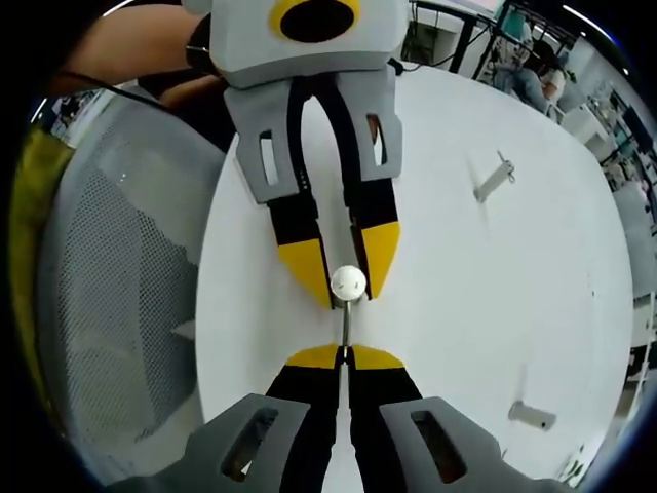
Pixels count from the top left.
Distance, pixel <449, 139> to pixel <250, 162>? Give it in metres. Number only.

0.258

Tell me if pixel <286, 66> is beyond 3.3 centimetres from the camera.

Yes

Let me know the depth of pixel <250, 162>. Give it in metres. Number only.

0.090

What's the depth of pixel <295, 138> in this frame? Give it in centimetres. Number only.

9.4

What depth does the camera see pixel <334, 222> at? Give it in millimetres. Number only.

196

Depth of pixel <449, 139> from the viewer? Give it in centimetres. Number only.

23.3

